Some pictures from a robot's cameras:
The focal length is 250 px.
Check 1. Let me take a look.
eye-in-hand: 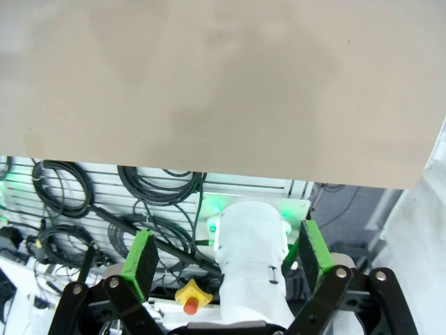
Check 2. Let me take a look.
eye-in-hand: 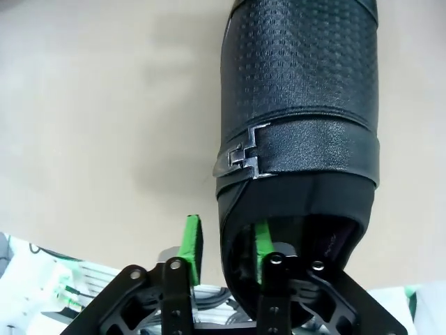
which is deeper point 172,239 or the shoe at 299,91 point 172,239
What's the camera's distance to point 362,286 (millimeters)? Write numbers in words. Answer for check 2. two hundred fifty-seven millimetres
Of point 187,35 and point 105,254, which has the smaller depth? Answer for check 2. point 187,35
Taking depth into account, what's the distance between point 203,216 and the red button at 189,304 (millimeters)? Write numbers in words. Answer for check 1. two hundred seventy-two millimetres
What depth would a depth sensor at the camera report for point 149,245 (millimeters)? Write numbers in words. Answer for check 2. two hundred thirty-six millimetres
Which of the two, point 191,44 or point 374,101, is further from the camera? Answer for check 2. point 191,44
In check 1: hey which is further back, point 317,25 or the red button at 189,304 the red button at 189,304
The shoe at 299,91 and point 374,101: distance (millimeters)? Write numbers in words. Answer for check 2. forty-two millimetres
